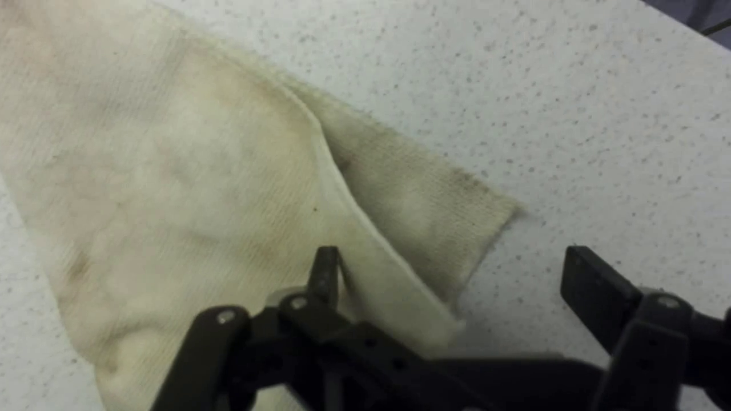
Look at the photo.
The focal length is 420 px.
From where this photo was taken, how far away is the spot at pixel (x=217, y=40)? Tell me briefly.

Around 17.0 cm.

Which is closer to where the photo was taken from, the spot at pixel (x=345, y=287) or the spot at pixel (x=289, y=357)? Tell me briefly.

Pretty sure it's the spot at pixel (x=289, y=357).

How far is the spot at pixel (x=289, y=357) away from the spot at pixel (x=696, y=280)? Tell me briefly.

Looks like 18.9 cm.

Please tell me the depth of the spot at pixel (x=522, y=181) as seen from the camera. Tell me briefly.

It's roughly 18.3 cm from the lens.

